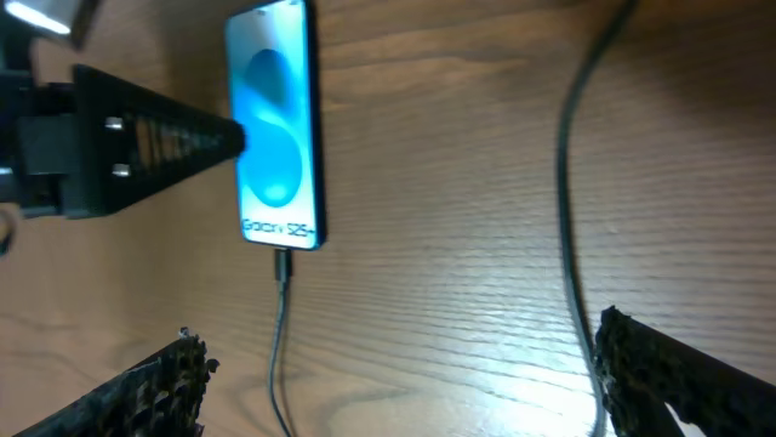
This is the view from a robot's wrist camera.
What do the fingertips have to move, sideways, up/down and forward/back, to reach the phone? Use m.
Left: 0.072 meters, up: 0.075 meters and forward: 0.198 meters
